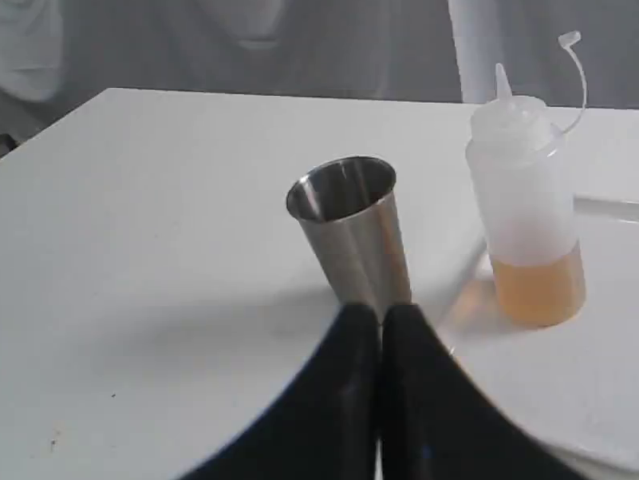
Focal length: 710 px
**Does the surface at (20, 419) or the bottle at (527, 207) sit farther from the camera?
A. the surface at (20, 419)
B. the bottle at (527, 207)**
A

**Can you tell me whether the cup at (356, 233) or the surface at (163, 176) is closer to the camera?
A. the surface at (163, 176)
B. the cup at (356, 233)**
B

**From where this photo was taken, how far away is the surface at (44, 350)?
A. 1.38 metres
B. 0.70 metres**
B

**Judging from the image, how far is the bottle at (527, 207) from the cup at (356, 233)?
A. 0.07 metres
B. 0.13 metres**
B

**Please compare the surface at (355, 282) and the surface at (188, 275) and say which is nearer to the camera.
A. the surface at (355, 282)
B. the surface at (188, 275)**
A

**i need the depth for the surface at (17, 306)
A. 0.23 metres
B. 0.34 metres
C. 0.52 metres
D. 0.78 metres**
D

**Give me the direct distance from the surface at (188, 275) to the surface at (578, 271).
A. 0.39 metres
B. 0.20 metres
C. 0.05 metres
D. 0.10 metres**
A

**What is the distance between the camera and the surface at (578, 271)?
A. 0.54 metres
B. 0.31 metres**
A

